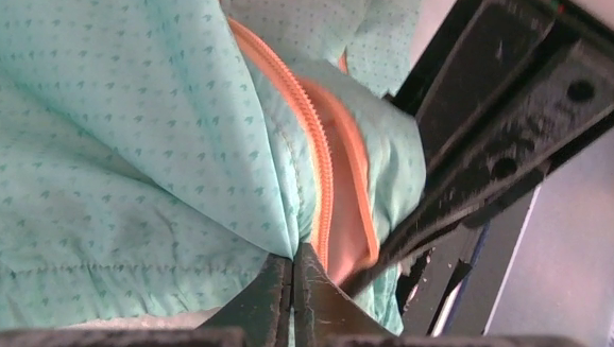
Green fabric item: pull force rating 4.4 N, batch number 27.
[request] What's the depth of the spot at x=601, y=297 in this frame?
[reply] about 26.7 inches
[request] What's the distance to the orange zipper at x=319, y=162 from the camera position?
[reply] about 5.3 inches
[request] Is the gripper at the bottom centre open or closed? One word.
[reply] Closed
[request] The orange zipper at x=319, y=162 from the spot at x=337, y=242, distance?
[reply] about 1.2 inches
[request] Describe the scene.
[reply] A close-up shows mint green fabric with a small repeating pattern and an orange zipper running through it. Dark gripper fingers are at the bottom centre, and a black mechanical part with round holes reaches in from the right. A smooth grey surface is visible at the lower right.
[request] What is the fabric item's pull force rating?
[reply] The fabric item's pull force rating is 4.4 N.
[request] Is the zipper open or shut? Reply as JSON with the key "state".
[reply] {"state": "open"}
